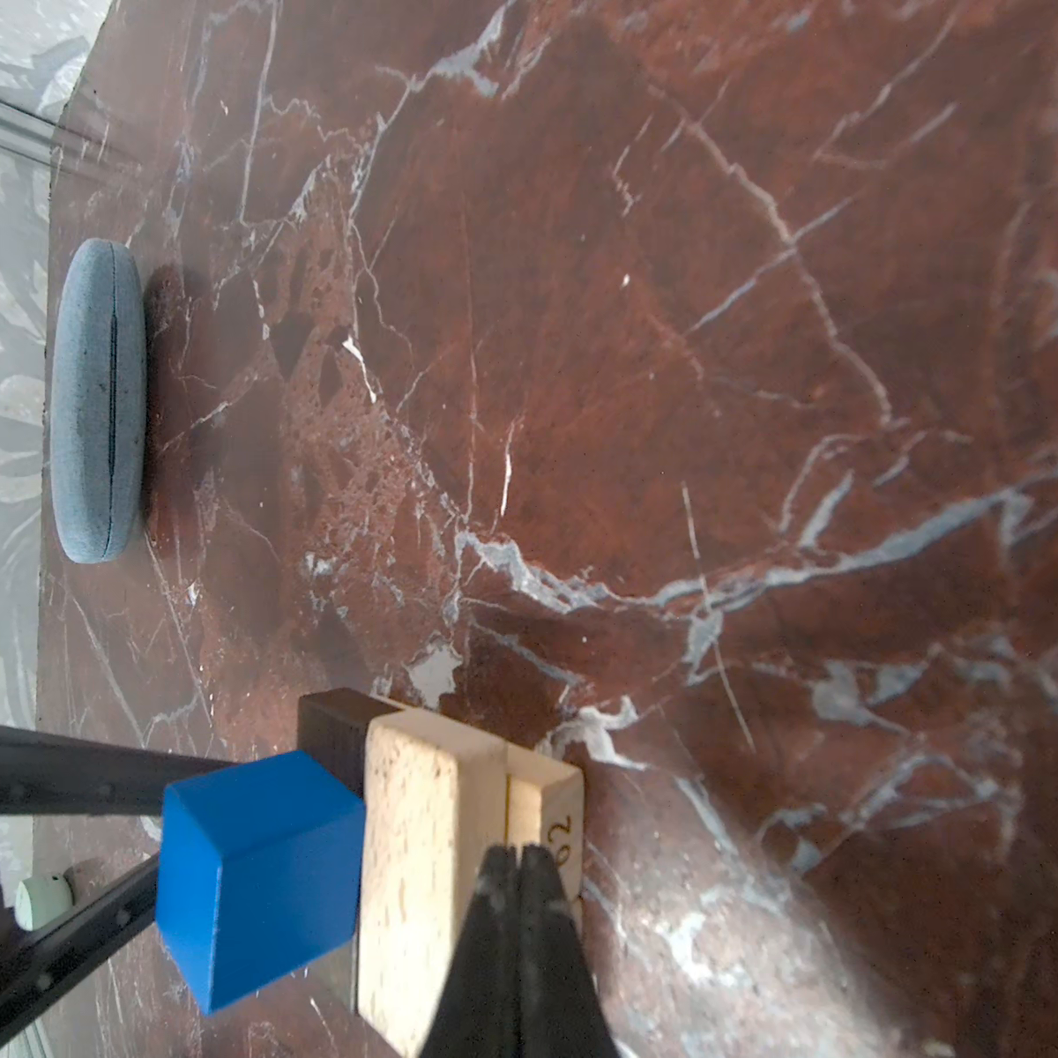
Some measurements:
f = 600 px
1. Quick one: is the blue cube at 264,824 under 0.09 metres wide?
Yep.
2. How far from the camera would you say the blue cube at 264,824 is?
11.4 centimetres.
